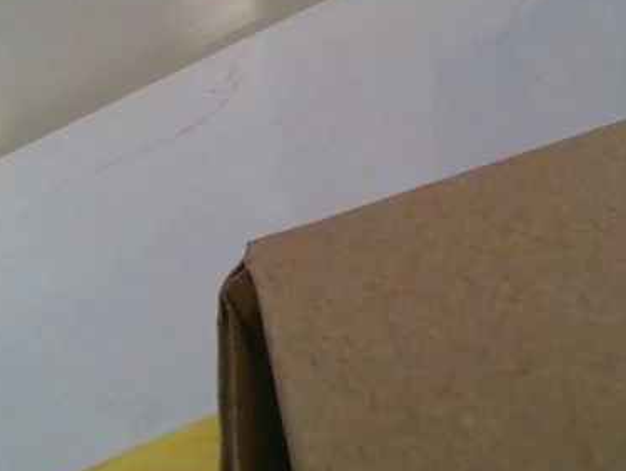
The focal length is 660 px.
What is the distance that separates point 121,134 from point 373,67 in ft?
0.501

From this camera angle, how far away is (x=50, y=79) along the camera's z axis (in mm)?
400

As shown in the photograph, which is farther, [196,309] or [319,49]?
[319,49]

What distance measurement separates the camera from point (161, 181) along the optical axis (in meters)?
0.345

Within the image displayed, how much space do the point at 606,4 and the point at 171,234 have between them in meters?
0.292

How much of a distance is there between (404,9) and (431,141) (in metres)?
0.145

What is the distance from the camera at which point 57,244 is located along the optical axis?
32.6cm

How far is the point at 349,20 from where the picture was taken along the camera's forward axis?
0.429 metres

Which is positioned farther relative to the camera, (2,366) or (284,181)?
(284,181)

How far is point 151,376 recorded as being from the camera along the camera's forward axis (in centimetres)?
25.9

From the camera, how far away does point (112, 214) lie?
1.092 ft

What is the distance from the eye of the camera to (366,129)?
34.2 cm

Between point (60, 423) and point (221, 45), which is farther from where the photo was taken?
point (221, 45)

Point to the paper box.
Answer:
(553,376)

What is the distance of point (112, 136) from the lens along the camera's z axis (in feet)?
1.258

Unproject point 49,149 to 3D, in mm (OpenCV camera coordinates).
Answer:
(-154, -51, 386)

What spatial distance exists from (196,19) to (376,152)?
18.5 centimetres

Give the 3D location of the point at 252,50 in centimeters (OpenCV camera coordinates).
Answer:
(-3.9, -12.1, 42.4)
